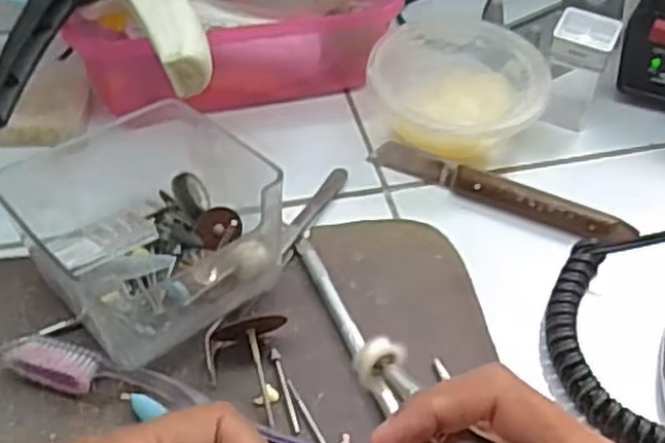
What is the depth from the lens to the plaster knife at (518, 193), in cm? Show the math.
Edge pixels: (376, 151), (632, 238)
Physical size across the line of sight ≈ 14.9 cm
Size in the image = sqrt((632 - 376)^2 + (238 - 151)^2) = 270 px
Focal length ≈ 760 px
Depth = focal length * physical size / size in the image = 760 * 14.9 / 270 = 41.9 cm
